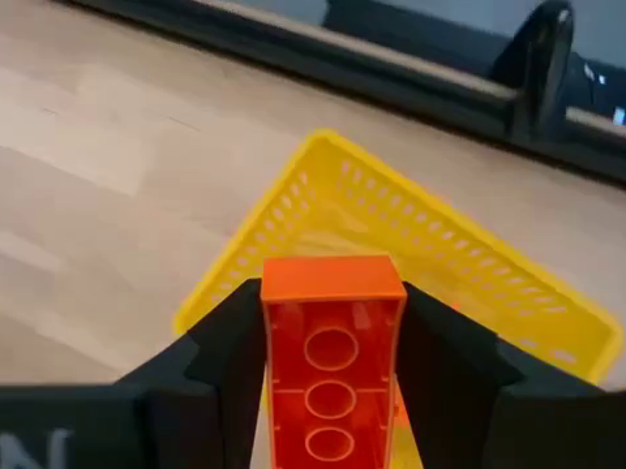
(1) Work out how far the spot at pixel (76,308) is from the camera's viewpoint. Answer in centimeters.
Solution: 22.5 cm
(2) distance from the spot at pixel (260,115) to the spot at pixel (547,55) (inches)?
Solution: 5.7 in
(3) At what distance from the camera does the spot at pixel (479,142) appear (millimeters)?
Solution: 237 mm
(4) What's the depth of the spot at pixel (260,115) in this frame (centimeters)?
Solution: 23.8 cm
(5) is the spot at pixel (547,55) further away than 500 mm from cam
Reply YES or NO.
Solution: NO
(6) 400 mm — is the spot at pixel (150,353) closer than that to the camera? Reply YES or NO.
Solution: YES
